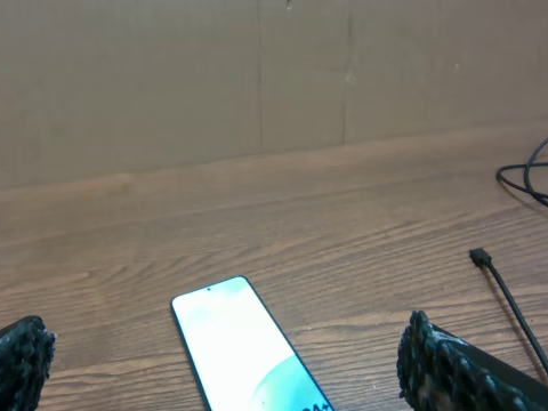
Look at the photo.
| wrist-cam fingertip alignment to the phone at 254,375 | right: 1.7 centimetres, then down: 15.3 centimetres |
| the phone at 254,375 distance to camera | 26.5 centimetres |
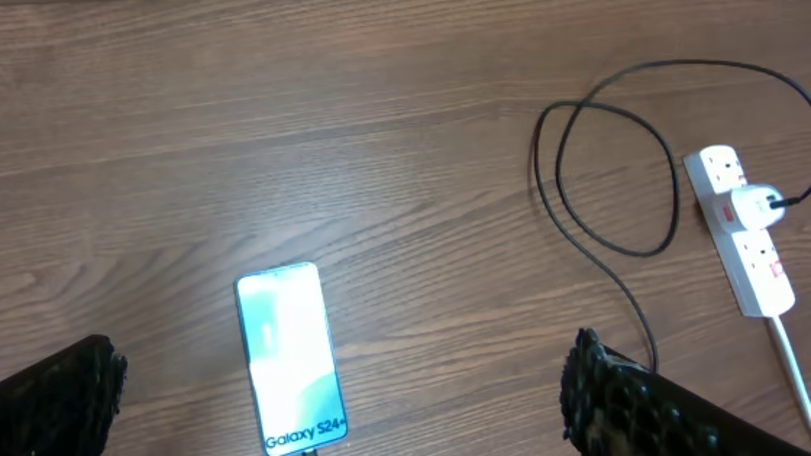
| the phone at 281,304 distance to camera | 43.0 centimetres |
